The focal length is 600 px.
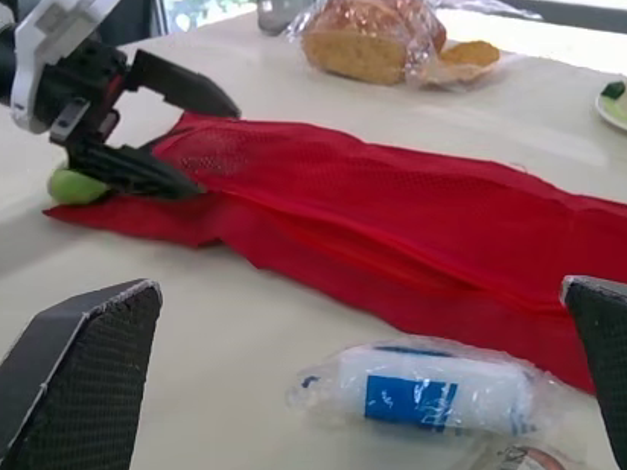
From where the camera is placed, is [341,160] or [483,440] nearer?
[483,440]

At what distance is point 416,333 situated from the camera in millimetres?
309

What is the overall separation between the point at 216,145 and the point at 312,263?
0.114 meters

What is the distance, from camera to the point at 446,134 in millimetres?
517

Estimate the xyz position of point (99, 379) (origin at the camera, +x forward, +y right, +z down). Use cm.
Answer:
(7.4, -2.7, 1.8)

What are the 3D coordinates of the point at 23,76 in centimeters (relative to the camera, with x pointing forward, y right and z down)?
(32.5, -15.9, -8.7)

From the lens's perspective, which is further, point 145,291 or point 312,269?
point 312,269

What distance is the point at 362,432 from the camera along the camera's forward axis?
259 mm

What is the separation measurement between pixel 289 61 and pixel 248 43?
0.312 ft

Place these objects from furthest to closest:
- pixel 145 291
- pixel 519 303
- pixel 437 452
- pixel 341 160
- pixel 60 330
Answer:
pixel 341 160 → pixel 519 303 → pixel 437 452 → pixel 145 291 → pixel 60 330

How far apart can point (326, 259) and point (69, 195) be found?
193 mm

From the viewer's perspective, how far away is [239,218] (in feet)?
1.248

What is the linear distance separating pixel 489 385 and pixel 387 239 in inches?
4.76

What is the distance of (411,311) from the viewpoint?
32.1 centimetres

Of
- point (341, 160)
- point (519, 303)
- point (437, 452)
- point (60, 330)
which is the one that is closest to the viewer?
point (60, 330)

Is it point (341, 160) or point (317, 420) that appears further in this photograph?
point (341, 160)

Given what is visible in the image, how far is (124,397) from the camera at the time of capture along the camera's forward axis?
0.083 metres

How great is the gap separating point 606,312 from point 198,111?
0.358m

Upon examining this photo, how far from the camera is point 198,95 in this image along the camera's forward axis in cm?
40.5

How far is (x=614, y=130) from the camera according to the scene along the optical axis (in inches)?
20.27

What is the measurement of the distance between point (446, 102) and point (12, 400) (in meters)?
0.557

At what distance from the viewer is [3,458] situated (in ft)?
0.179

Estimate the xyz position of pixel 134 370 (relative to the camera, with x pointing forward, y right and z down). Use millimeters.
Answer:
(88, -27, 21)
